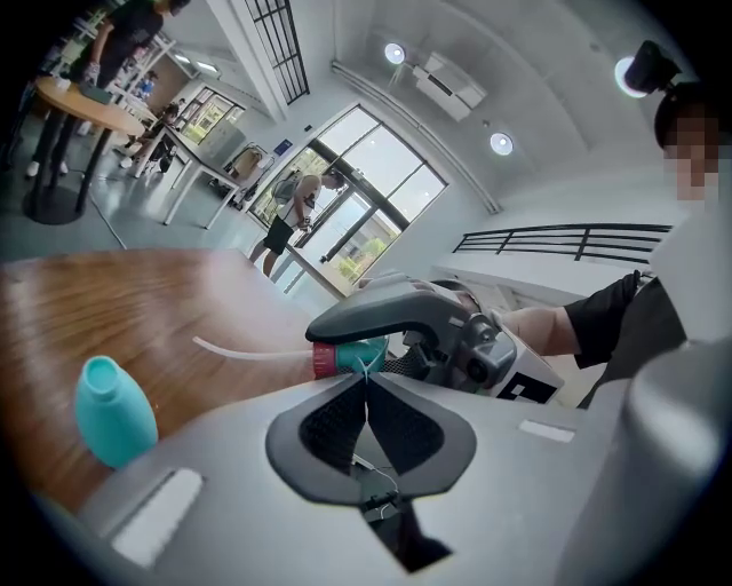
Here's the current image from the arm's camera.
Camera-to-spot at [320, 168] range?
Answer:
3.68 m
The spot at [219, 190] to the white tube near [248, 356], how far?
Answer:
4.81 m
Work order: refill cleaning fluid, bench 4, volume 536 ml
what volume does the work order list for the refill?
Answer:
The work order lists 536 ml.
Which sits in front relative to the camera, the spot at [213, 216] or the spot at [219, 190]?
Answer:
the spot at [213, 216]
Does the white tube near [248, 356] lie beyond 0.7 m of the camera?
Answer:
no
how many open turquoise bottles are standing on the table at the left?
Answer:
There is one open turquoise bottle standing there.
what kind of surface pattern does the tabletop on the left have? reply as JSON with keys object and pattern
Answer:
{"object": "tabletop", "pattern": "wood grain"}
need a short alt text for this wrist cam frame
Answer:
Fisheye gripper view of a workshop table
